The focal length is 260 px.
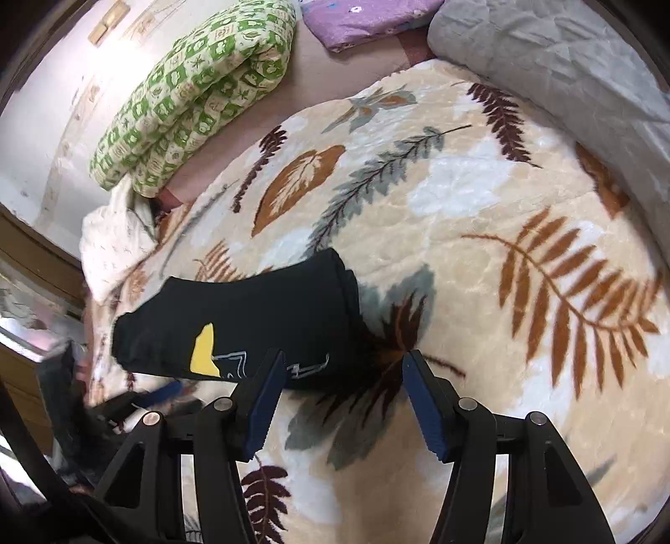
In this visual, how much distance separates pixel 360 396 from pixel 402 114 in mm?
344

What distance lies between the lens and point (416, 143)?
251mm

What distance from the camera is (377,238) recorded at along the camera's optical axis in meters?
0.225

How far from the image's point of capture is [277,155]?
1.332 ft

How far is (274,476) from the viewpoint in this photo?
0.556 feet

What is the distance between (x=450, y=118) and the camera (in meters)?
0.244

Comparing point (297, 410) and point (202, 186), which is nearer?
point (297, 410)

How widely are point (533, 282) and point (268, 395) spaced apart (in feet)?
0.579

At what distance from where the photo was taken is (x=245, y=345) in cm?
22.5

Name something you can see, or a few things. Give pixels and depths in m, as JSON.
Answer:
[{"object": "green quilt", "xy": [196, 92], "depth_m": 0.280}, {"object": "bed", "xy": [318, 90], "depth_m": 0.392}, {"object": "cream leaf-patterned blanket", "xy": [481, 234], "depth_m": 0.178}]

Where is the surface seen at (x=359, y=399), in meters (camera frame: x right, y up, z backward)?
(0.013, -0.081, -0.172)

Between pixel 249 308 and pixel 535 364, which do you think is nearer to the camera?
pixel 535 364

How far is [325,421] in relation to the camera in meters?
0.176

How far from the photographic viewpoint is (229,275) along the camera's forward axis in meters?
0.310

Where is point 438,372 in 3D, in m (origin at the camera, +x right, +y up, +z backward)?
(0.064, -0.056, -0.155)

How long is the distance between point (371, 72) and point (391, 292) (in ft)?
1.497

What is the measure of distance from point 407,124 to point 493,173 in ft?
0.469

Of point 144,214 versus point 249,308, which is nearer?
point 249,308
